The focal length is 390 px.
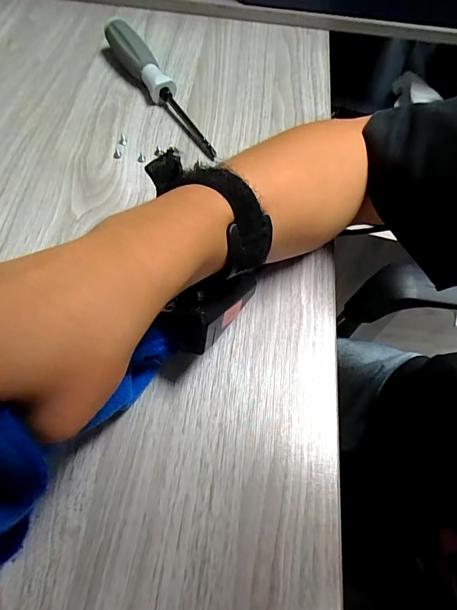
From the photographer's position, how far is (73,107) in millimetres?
395

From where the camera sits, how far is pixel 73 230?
32.2 cm

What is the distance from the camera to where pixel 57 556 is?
0.708 feet

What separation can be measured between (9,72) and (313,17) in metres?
0.351

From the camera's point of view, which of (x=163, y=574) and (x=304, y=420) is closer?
(x=163, y=574)

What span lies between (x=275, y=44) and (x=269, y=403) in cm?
43.4

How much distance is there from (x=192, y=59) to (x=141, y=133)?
135 mm

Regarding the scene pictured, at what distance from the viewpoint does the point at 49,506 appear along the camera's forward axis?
22.7 cm

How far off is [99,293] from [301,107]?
1.177 ft

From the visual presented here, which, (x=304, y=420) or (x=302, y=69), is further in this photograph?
(x=302, y=69)

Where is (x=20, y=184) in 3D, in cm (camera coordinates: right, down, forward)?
(-18.2, -10.5, 34.2)

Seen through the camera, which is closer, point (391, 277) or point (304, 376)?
point (304, 376)

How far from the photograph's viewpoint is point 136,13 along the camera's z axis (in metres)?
0.485

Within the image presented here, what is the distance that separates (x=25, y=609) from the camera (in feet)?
0.668

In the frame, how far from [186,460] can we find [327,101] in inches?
15.33

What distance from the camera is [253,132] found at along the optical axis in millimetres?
392

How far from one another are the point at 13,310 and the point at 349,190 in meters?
0.204

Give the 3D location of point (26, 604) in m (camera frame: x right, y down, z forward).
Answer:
(-0.106, 0.157, 0.205)

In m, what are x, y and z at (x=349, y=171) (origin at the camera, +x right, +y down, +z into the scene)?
(0.077, -0.084, 0.248)

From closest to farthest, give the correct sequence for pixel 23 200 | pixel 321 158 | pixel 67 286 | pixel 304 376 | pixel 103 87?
pixel 67 286, pixel 321 158, pixel 304 376, pixel 23 200, pixel 103 87

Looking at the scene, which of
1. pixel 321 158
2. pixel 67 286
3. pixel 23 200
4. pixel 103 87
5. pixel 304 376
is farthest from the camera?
pixel 103 87

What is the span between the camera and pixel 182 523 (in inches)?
8.92

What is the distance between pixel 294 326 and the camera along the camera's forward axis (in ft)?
0.953
